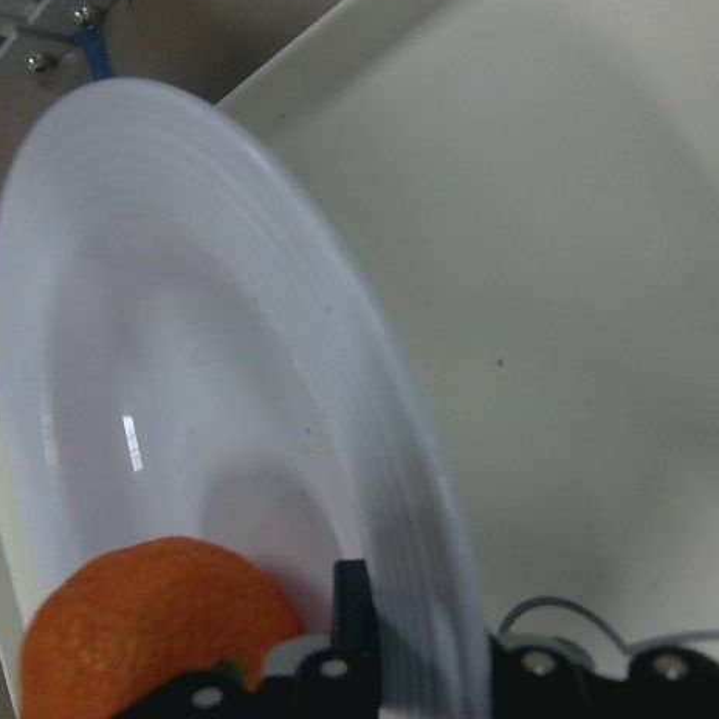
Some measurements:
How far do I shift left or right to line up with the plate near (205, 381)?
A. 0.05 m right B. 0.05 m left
B.
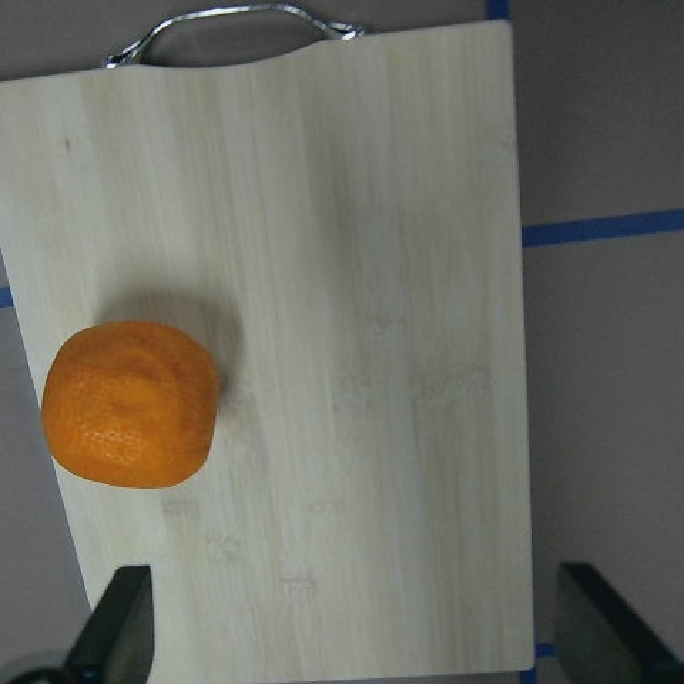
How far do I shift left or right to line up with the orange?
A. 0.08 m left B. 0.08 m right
A.
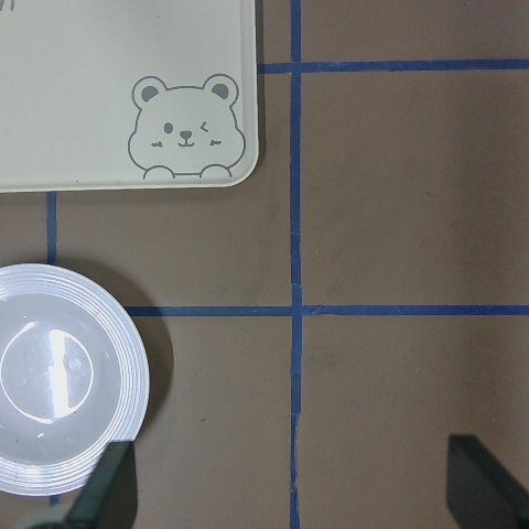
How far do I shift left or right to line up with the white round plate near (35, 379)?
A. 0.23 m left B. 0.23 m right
A.
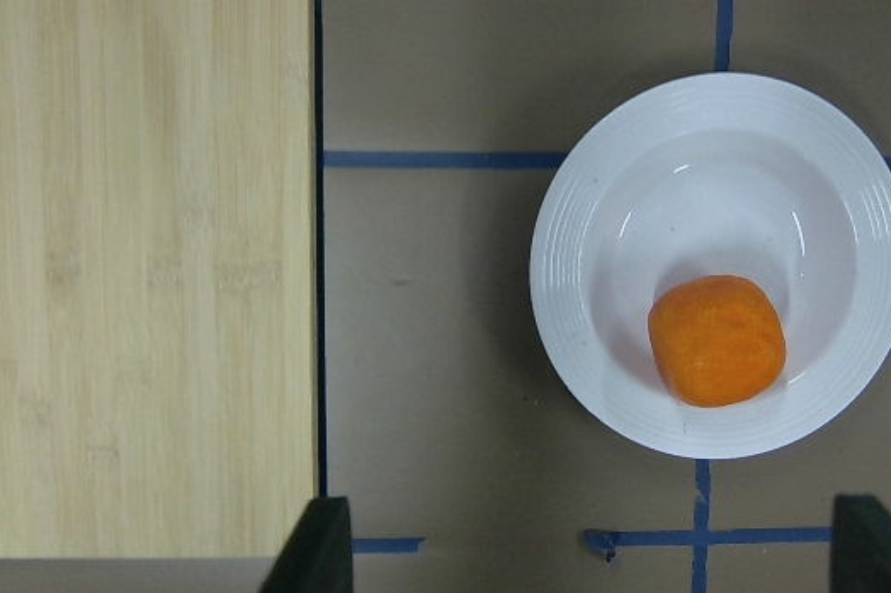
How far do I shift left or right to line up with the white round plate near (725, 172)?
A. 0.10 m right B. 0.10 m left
A.
